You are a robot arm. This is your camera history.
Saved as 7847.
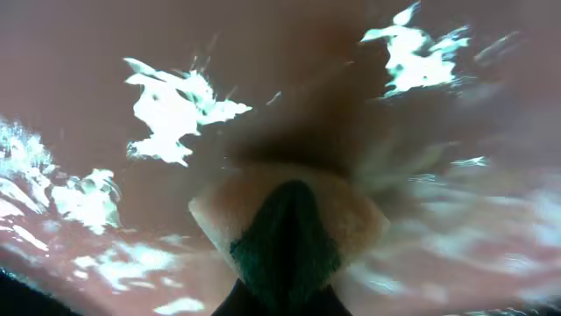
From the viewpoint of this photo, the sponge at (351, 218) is 8 cm away.
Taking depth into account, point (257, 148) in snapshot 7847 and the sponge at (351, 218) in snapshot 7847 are 3 cm apart.
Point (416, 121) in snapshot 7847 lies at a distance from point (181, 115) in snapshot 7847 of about 6 cm.
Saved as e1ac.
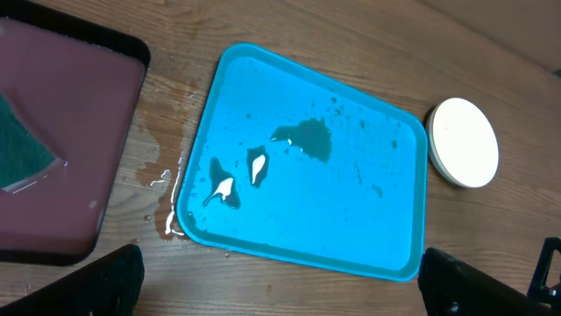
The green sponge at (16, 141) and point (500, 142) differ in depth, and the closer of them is the green sponge at (16, 141).
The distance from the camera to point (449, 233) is 54 cm.
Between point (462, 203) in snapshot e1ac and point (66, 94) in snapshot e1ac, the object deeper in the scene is point (462, 203) in snapshot e1ac.
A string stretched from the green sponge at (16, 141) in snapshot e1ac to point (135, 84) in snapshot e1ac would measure 14 cm.
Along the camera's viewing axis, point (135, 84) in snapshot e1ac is 37 cm out.
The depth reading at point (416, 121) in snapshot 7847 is 7 cm.
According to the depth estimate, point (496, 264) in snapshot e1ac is 58 cm from the camera.
